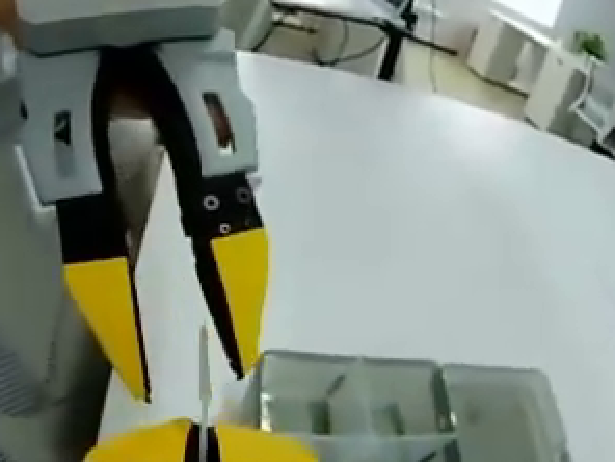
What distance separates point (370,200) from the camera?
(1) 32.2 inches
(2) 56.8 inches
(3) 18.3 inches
3
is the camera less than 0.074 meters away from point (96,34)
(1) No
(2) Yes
1
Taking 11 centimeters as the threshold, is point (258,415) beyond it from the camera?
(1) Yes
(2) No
1
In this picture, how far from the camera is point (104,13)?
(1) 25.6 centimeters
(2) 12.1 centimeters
2
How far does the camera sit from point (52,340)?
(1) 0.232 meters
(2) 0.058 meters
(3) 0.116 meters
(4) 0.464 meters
1
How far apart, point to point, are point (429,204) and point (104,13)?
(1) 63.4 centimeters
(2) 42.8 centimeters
2
